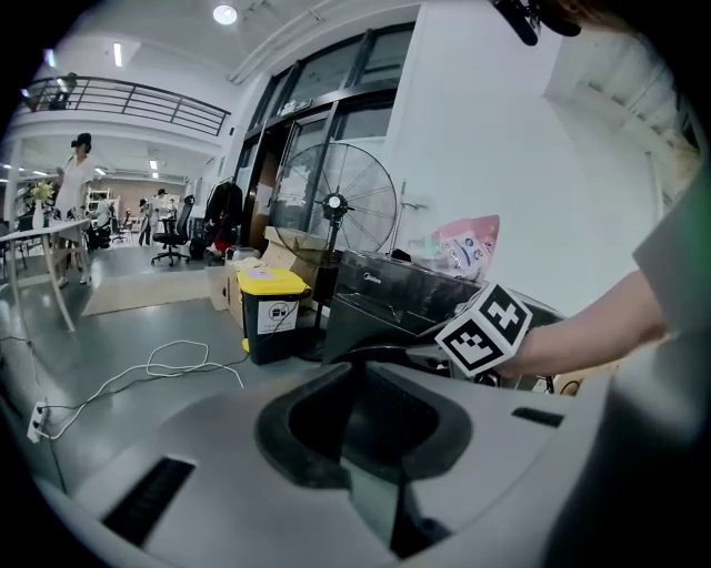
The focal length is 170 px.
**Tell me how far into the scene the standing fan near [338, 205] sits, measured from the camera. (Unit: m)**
Estimated at 0.922 m.

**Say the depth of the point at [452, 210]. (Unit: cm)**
Its depth is about 91.4 cm.

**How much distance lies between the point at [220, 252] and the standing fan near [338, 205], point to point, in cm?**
I'd say 269.3 cm.

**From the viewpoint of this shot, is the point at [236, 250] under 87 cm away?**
No

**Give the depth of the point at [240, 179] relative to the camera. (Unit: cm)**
The point at [240, 179] sits about 282.1 cm away.

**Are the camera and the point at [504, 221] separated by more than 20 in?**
Yes

